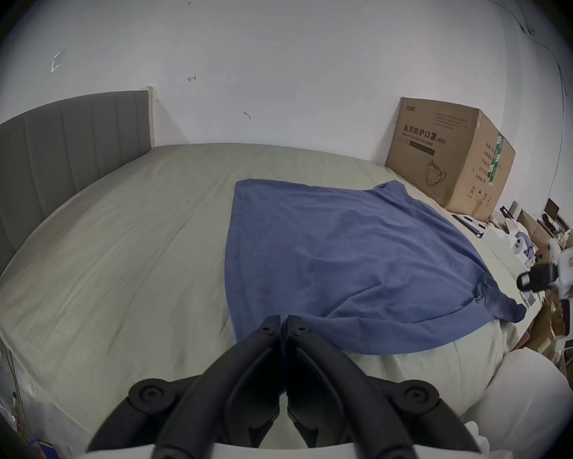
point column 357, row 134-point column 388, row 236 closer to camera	point column 388, row 236
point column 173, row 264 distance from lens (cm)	23.9
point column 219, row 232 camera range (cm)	31.1
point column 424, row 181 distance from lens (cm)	79.6
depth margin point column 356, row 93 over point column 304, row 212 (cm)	49.4
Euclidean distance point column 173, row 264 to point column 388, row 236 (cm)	38.7
